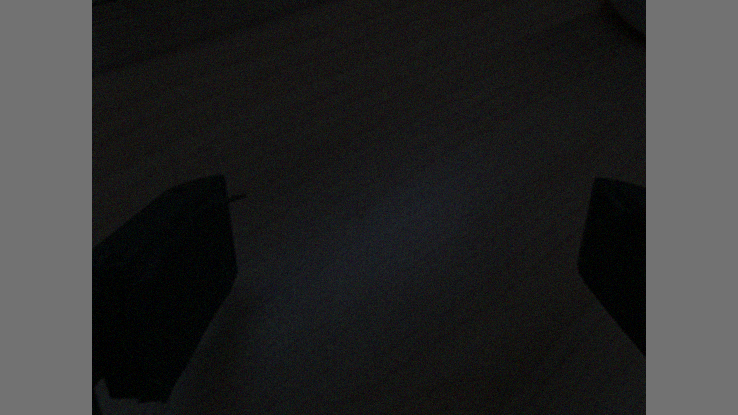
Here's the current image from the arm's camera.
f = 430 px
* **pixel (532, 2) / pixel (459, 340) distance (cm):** 18.2
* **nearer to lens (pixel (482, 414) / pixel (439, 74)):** pixel (482, 414)
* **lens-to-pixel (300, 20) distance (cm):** 17.9
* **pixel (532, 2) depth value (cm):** 21.5
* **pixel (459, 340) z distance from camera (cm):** 11.6
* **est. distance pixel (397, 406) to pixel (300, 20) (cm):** 15.1
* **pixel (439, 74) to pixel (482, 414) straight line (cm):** 12.6
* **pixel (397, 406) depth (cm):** 10.6
